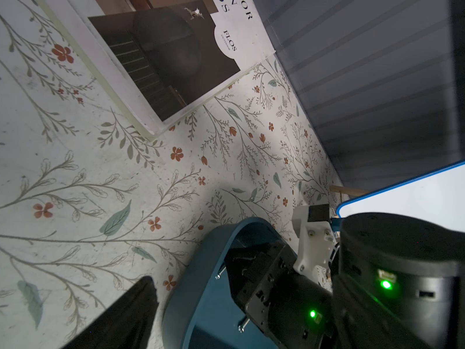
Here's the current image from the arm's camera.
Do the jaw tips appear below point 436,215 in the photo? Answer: Yes
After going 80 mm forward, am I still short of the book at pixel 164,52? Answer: Yes
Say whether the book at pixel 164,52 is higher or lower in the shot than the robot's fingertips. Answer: Higher
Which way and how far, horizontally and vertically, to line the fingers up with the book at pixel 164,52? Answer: 78 mm left and 101 mm up
